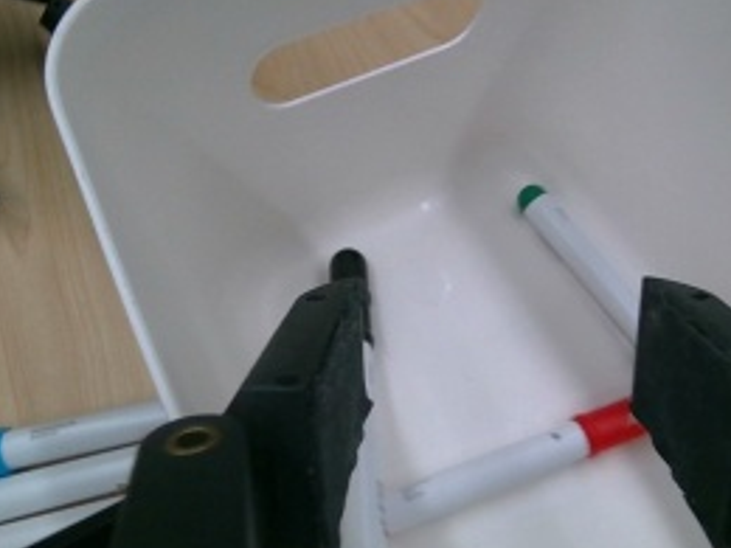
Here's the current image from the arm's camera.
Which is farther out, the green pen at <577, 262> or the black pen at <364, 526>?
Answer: That would be the green pen.
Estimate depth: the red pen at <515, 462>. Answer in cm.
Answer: The red pen at <515, 462> sits about 23.4 cm away.
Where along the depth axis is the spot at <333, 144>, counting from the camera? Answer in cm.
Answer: The depth is 23.4 cm.
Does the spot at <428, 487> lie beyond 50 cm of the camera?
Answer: No
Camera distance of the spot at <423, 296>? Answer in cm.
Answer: About 26.8 cm.
